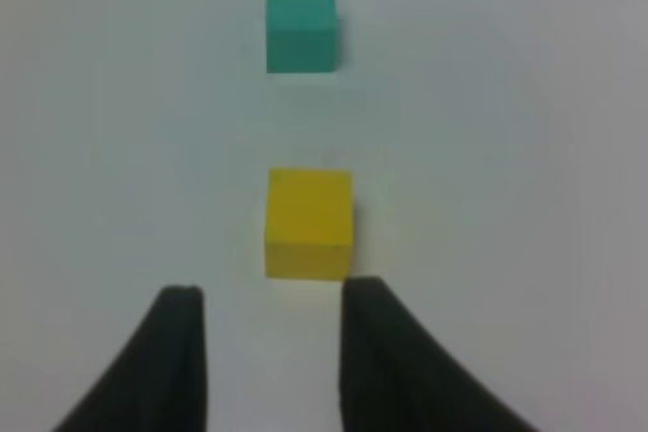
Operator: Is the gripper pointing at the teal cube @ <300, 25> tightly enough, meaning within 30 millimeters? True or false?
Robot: False
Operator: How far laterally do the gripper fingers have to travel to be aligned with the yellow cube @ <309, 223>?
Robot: Right 30 millimeters
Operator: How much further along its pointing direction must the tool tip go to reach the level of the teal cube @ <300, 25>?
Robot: 303 millimeters
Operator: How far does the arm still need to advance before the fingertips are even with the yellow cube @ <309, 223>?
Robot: 201 millimeters
